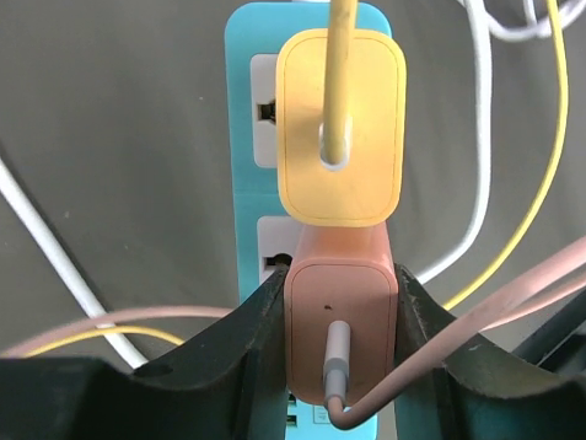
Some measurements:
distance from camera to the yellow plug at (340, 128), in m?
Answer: 0.10 metres.
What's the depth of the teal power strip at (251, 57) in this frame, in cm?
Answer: 14 centimetres.
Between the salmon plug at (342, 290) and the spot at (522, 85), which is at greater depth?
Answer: The spot at (522, 85).
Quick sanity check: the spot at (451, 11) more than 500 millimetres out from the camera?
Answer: No.
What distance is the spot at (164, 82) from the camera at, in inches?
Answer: 10 inches.
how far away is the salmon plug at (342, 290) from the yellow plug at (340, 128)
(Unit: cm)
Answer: 4 centimetres.
